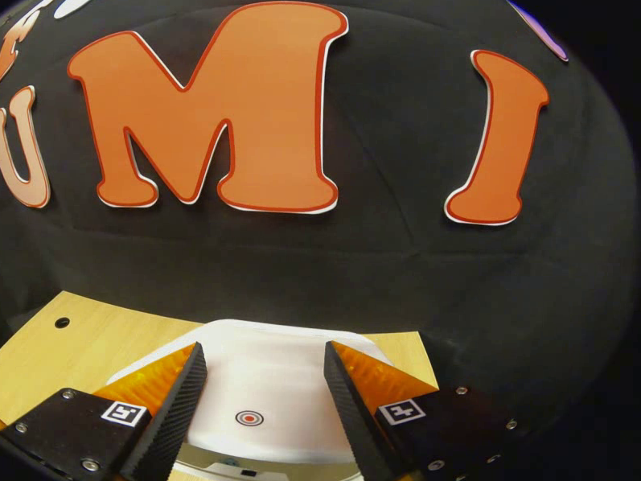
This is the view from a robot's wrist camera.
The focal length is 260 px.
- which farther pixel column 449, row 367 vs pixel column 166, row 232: Pixel column 449, row 367.
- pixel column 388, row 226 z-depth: 34.0 cm.
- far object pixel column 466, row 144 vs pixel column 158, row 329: Pixel column 158, row 329.
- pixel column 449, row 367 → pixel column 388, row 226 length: 51.4 cm.
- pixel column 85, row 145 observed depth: 21.7 cm.
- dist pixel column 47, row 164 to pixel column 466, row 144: 62.2 cm.
